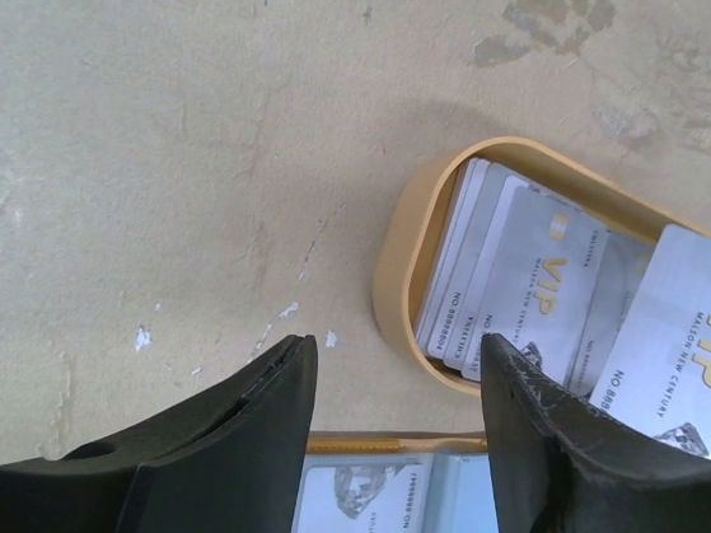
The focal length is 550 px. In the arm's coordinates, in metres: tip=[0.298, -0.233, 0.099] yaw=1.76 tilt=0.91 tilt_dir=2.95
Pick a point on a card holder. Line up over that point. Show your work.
Card holder: pixel (628, 214)
Going straight down, the gripper lands at: (315, 314)
Gap right in the image ≈ 0.144 m
Gap up in the image ≈ 0.044 m
Image right, in the arm's axes = (cos(yaw), sin(yaw)) = (cos(1.76), sin(1.76)) = (-0.188, 0.982)
Image up, in the arm's axes = (-sin(yaw), cos(yaw)) = (-0.982, -0.188)
Move = gap right × image right + gap up × image up = 0.144 × (-0.188, 0.982) + 0.044 × (-0.982, -0.188) = (-0.070, 0.133) m
New position = tip + move = (0.298, -0.233) + (-0.070, 0.133) = (0.228, -0.100) m
Distance to move = √((-0.070)² + 0.133²) = 0.150 m
Lined up to begin with (within 0.02 m)? 0.150 ≥ 0.02, so no
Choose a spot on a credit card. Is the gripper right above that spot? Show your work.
Credit card: pixel (538, 294)
Going straight down, the gripper lands at: (315, 314)
Gap right in the image ≈ 0.093 m
Gap up in the image ≈ 0.007 m
Image right, in the arm's axes = (cos(yaw), sin(yaw)) = (cos(1.76), sin(1.76)) = (-0.188, 0.982)
Image up, in the arm's axes = (-sin(yaw), cos(yaw)) = (-0.982, -0.188)
Move = gap right × image right + gap up × image up = 0.093 × (-0.188, 0.982) + 0.007 × (-0.982, -0.188) = (-0.024, 0.090) m
New position = tip + move = (0.298, -0.233) + (-0.024, 0.090) = (0.274, -0.143) m
Distance to move = √((-0.024)² + 0.090²) = 0.093 m
Lined up (within 0.02 m)? 0.093 ≥ 0.02, so no
